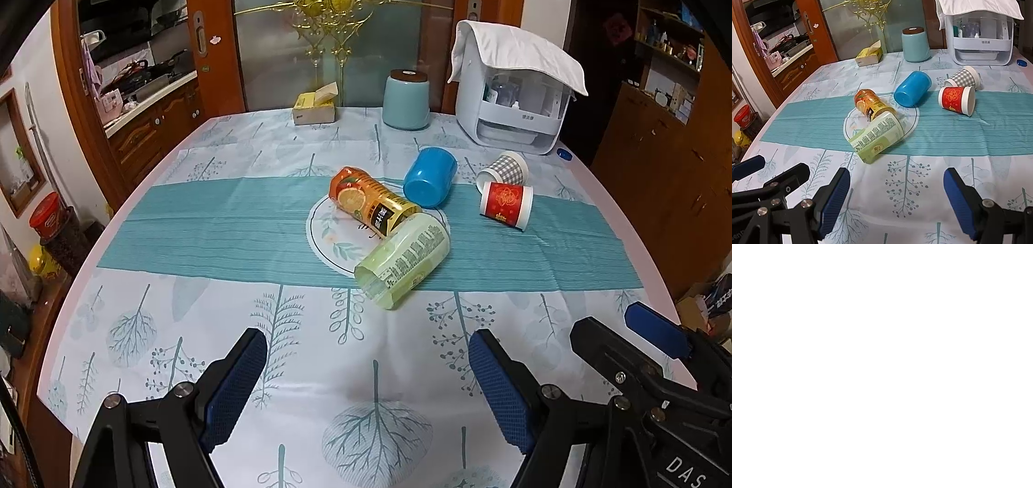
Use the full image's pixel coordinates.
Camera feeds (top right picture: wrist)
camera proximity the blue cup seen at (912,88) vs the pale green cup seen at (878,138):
pale green cup
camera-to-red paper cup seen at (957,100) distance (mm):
334
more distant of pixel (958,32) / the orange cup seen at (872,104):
pixel (958,32)
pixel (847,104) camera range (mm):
517
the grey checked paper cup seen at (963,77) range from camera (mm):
380
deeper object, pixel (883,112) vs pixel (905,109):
pixel (905,109)
